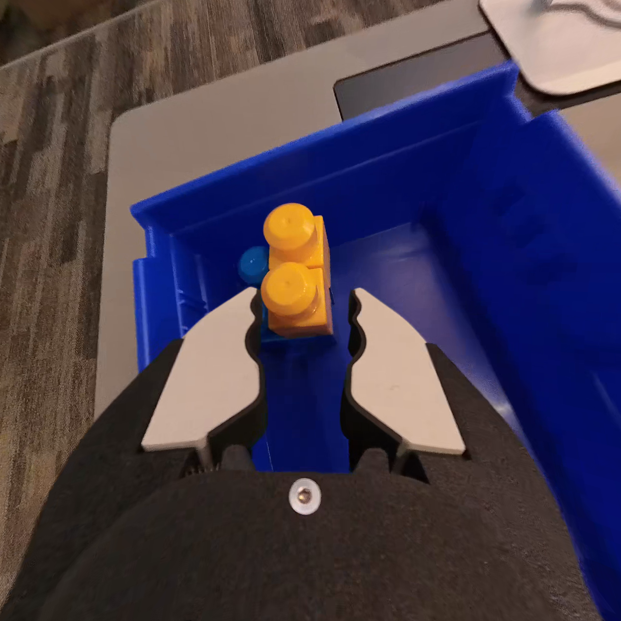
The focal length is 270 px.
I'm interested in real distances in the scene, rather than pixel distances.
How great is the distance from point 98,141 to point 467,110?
200.8cm

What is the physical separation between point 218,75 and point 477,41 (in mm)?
1670

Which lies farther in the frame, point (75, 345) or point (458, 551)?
point (75, 345)

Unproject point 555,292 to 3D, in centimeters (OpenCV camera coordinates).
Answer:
(12.7, -1.0, 14.0)

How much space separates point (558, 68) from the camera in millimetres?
235

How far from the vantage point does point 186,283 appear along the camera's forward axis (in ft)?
0.555

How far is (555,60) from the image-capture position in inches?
9.37

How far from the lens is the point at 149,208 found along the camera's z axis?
0.488 feet

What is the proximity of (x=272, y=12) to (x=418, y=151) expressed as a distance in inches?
81.82

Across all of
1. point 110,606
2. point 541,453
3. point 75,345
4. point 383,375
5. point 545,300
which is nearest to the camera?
point 110,606

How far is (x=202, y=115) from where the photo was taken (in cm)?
30.6

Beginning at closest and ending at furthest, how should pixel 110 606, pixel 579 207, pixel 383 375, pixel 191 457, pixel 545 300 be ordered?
pixel 110 606
pixel 191 457
pixel 383 375
pixel 579 207
pixel 545 300

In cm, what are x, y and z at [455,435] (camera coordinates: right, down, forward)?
(3.5, 3.0, 6.5)

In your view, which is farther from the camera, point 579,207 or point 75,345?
point 75,345

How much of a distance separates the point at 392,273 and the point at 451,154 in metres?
0.087

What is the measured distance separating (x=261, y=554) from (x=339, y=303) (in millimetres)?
184

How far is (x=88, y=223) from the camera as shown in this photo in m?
1.309

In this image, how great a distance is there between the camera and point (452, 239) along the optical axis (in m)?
0.213

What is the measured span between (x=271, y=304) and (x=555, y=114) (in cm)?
15.3

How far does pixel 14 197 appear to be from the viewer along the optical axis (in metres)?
1.478

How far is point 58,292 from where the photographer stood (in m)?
1.226

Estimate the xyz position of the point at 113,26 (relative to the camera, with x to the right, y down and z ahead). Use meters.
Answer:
(-1.323, -1.908, 1.769)
